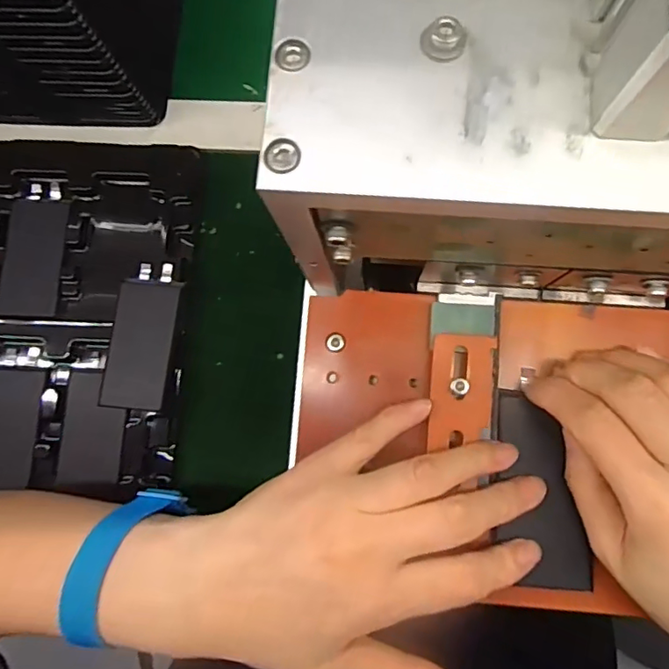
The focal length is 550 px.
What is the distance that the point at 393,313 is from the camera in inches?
10.71

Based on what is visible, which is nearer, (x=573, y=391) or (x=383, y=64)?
(x=383, y=64)

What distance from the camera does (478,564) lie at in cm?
23.1

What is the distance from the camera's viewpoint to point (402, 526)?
0.225m

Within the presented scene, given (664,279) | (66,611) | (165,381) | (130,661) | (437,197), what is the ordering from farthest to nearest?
(130,661), (165,381), (66,611), (664,279), (437,197)

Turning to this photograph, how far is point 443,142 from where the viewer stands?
0.140 metres

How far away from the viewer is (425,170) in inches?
5.47

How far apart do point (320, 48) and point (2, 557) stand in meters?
0.362

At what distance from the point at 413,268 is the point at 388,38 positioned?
13.4 centimetres

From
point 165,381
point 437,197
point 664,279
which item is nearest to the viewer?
point 437,197

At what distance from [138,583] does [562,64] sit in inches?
9.92

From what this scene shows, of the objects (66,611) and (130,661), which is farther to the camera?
(130,661)

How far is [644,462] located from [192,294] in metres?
0.287

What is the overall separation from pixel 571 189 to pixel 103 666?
1.418 feet

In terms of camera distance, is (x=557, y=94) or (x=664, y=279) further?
(x=664, y=279)

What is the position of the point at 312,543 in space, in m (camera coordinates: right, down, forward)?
(-0.008, 0.082, 0.226)

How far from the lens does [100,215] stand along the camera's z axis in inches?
15.66

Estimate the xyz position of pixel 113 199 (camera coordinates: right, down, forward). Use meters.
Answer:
(-0.160, -0.100, 0.401)

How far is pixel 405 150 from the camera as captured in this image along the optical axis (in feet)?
0.460

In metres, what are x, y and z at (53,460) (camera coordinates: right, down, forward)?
(-0.184, 0.081, 0.380)

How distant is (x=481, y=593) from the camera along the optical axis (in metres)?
0.226

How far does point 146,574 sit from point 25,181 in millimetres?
298

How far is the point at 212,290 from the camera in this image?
1.273 feet
